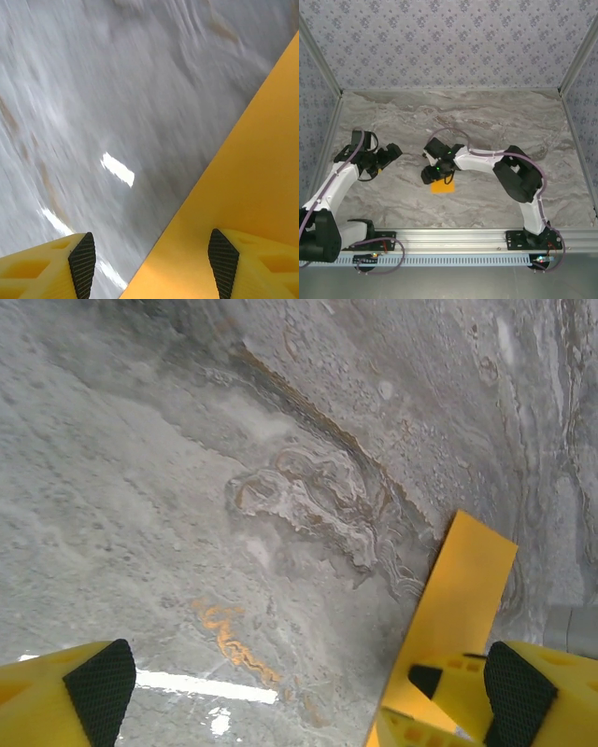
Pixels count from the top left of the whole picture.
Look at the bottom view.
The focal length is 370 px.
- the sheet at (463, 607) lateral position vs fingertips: 4.6 inches to the right
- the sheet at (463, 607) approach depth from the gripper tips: 6.1 inches
